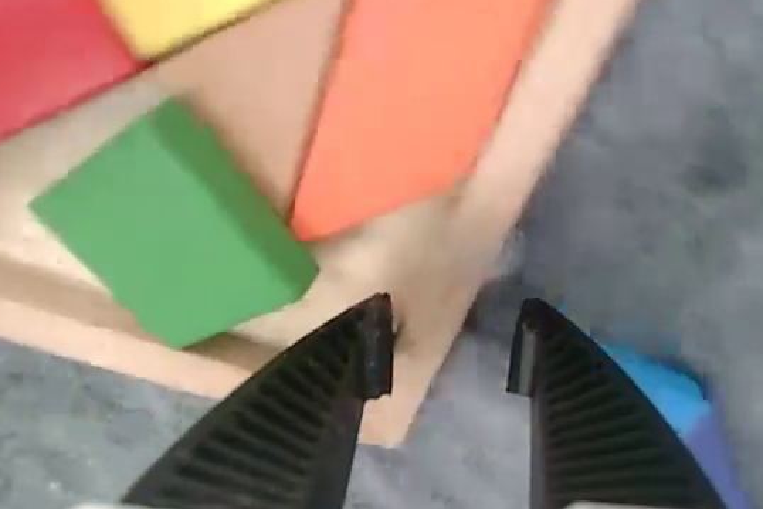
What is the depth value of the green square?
The distance from the camera to the green square is 10.7 centimetres.
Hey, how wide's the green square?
Width-wise, the green square comes in at 3.2 centimetres.
